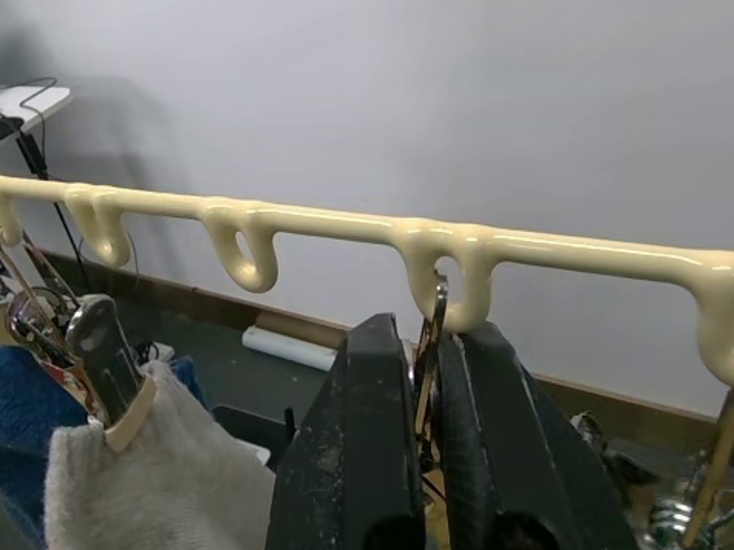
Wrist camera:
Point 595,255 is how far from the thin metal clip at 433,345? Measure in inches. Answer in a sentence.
The thin metal clip at 433,345 and point 595,255 sit about 1.0 inches from each other.
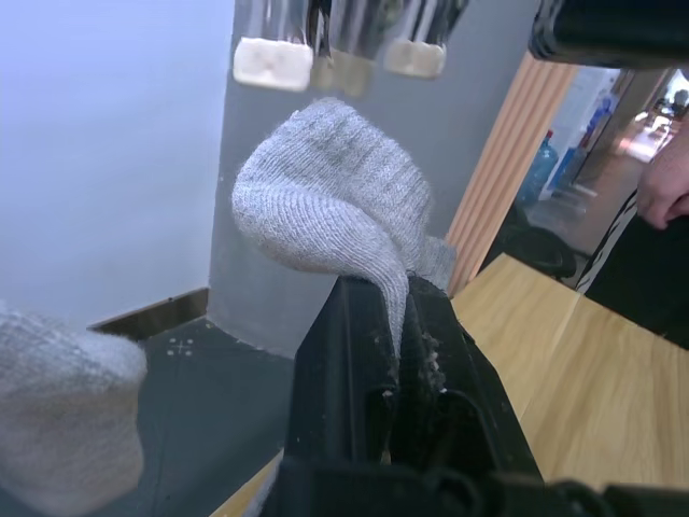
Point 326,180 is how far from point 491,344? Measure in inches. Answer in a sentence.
Point 491,344 and point 326,180 sit about 11.9 inches from each other.
